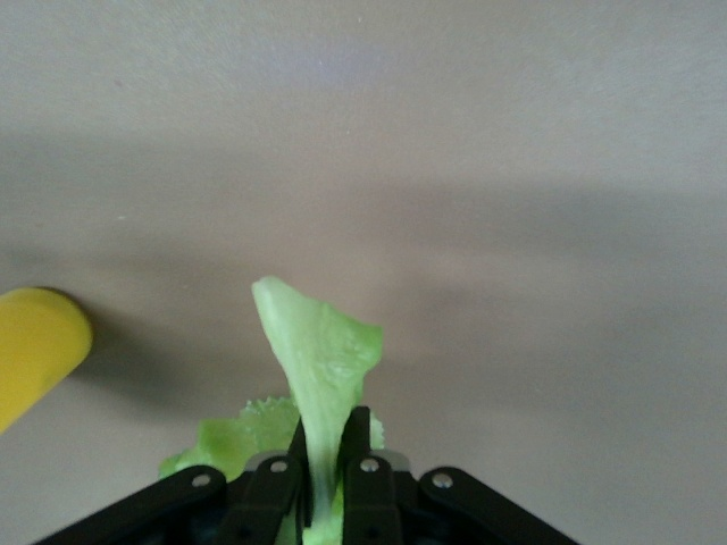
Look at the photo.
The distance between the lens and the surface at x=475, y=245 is 20 cm.
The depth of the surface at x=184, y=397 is 22 cm.
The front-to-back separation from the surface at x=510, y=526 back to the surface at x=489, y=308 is 11 cm.
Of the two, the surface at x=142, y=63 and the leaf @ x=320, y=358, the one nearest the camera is the leaf @ x=320, y=358.
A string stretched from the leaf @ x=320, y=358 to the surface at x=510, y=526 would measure 7 cm.
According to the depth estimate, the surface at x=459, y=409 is 22 cm from the camera.
